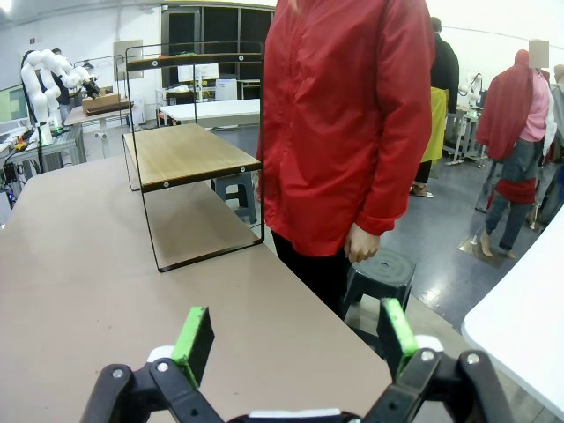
Does the spot at (425, 58) lie beyond 20 centimetres of the camera? True or false?
true

Tell me the distance from the viewpoint to the spot at (78, 239). Tell me briefly.
Around 58.9 centimetres.

Between the spot at (72, 395) and the spot at (19, 244), how much farther out is the latter? Tell me briefly.
Around 26.8 centimetres deeper.

What distance is the spot at (461, 147) from the camera at? Tell me briefly.
Depth: 448.8 centimetres.

What's the depth of the spot at (503, 84) in this frame? Answer in a sentence.
The spot at (503, 84) sits about 159.3 centimetres away.

